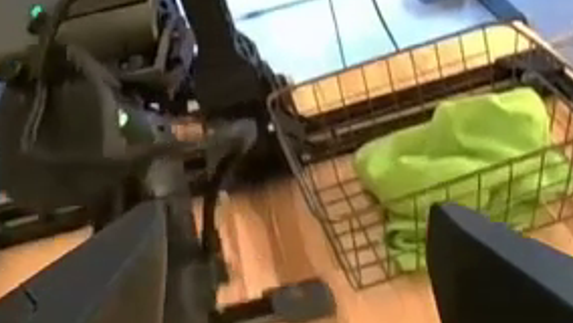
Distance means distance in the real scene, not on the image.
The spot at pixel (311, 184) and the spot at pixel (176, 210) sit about 465 mm from each other.
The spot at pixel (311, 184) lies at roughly 766 mm from the camera.
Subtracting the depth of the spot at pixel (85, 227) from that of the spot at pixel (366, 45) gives 1881 mm.
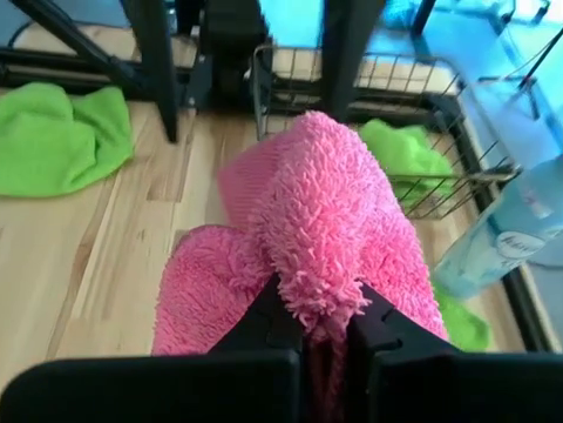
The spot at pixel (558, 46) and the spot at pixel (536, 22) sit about 268 mm from each other.
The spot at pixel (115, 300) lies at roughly 402 mm from the camera.
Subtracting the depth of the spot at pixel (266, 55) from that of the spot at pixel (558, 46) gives 2160 mm.
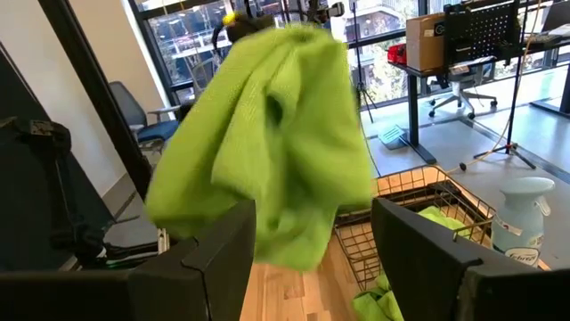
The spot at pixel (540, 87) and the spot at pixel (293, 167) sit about 4259 mm from each other.
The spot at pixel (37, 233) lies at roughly 2013 mm from the camera.
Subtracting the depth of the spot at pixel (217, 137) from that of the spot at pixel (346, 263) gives 468 mm.
